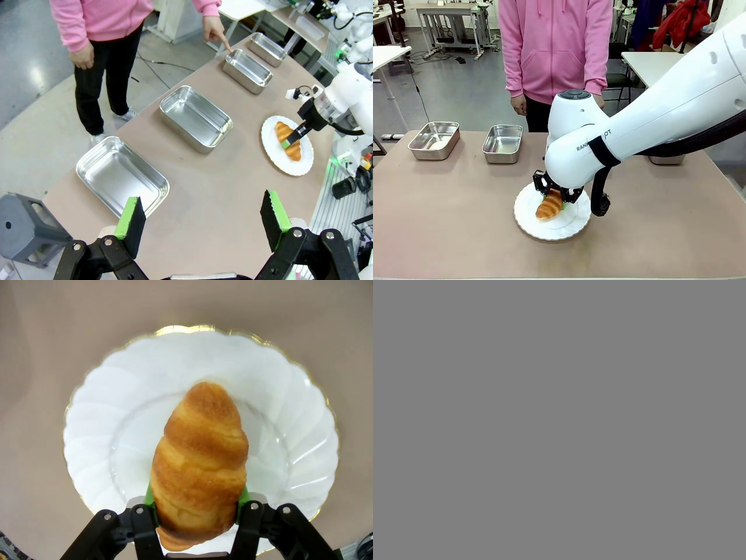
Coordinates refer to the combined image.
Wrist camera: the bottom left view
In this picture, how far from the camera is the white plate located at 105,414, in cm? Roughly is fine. 14 centimeters.
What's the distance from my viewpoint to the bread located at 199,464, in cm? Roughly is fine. 11 centimeters.
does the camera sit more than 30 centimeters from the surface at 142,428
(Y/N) N.
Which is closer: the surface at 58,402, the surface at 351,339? The surface at 351,339.
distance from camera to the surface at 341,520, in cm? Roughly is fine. 17 centimeters.
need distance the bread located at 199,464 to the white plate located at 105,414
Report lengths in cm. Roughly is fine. 7 centimeters.
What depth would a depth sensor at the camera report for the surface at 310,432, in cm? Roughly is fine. 12 centimeters.
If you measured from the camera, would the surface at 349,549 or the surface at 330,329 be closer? The surface at 330,329.
